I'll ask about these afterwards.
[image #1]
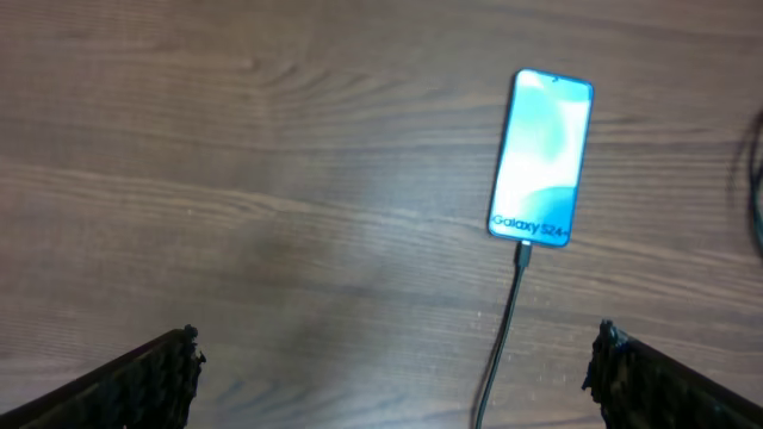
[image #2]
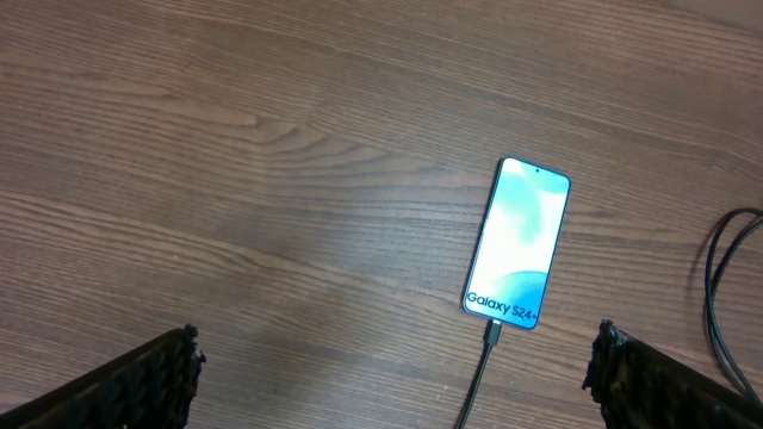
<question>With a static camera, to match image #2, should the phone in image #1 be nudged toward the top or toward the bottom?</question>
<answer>toward the bottom</answer>
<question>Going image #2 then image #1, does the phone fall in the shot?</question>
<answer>no</answer>
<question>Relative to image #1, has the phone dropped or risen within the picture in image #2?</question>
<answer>dropped</answer>
